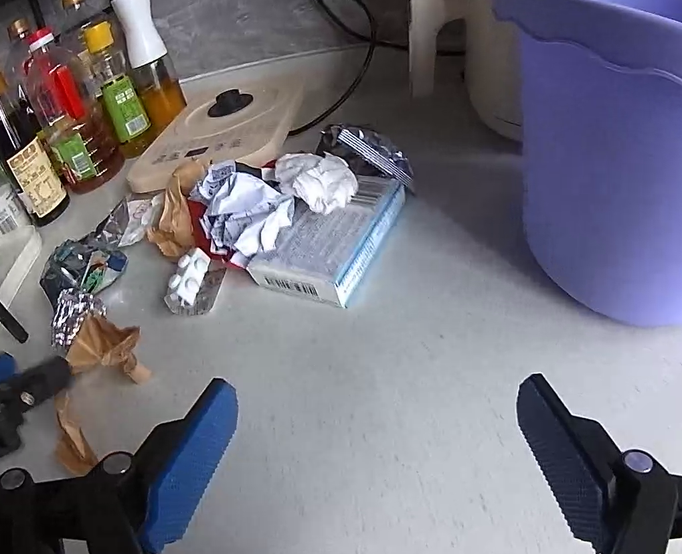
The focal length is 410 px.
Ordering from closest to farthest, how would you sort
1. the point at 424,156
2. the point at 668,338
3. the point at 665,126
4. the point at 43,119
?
the point at 665,126, the point at 668,338, the point at 424,156, the point at 43,119

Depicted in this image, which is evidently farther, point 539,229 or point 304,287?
point 304,287

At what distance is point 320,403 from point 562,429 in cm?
14.0

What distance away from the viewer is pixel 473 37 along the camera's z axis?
305mm

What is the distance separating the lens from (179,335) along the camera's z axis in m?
0.251

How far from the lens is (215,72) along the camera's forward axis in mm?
508

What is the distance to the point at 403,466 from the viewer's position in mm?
171

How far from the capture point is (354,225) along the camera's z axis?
25.7 centimetres

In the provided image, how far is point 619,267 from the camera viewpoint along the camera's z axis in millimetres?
164

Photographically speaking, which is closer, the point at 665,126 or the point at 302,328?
the point at 665,126

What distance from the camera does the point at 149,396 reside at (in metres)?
0.222

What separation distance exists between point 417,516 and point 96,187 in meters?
0.493

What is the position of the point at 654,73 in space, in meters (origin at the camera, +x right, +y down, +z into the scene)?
(0.095, -0.063, 0.087)

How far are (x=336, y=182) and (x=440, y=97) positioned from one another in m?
0.254

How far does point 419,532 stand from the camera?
148 millimetres

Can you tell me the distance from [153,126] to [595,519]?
1.884ft

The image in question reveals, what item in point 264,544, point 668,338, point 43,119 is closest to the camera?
point 264,544

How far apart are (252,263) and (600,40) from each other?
217mm

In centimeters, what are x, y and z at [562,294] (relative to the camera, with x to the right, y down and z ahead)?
(12.9, 1.1, 21.6)

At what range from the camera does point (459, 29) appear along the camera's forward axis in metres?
0.431

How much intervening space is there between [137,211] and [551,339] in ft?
1.161

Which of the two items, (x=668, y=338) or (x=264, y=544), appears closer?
(x=264, y=544)

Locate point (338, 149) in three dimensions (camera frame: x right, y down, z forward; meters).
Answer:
(-0.002, -0.099, 0.309)
